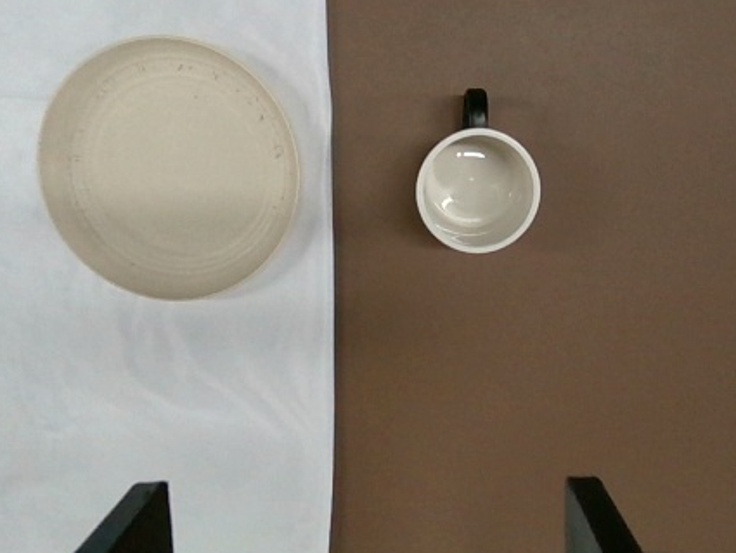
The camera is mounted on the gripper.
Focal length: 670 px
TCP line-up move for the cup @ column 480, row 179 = right by 7.4 centimeters, then up by 6.9 centimeters
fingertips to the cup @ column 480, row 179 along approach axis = 43.5 centimeters
